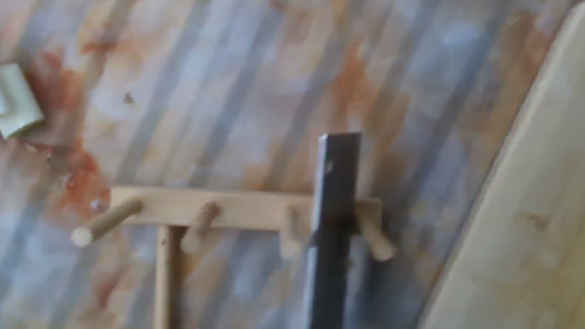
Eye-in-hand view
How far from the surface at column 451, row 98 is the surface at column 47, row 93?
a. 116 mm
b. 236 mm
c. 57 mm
b.
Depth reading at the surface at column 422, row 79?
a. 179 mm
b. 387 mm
b.
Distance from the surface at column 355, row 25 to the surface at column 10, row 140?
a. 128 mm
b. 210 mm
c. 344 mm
b.
